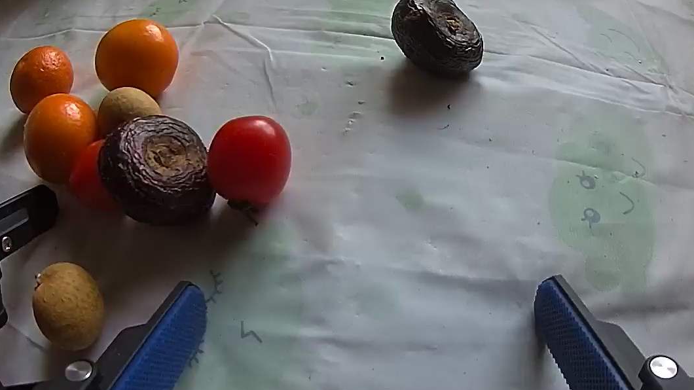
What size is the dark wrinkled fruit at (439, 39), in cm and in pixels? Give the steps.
Real size ≈ 4.2 cm
Opposite edges: (400, 0), (471, 70)
Size in pixels = √((471 − 400)² + (70 − 0)²) = 100 px
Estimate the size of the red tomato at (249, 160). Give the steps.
Real size ≈ 2.8 cm
Opposite edges: (241, 203), (258, 115)
Size in pixels = √((258 − 241)² + (203 − 115)²) = 90 px
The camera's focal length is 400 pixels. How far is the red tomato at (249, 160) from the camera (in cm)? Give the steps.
Distance = focal length × real size / size in pixels = 400 × 2.8 / 90 = 12.4 cm
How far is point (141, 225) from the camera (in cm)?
12.8
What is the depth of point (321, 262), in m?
0.120
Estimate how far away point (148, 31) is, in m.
0.150
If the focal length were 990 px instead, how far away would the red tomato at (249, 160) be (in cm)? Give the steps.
Distance = focal length × real size / size in pixels = 990 × 2.8 / 90 = 30.8 cm
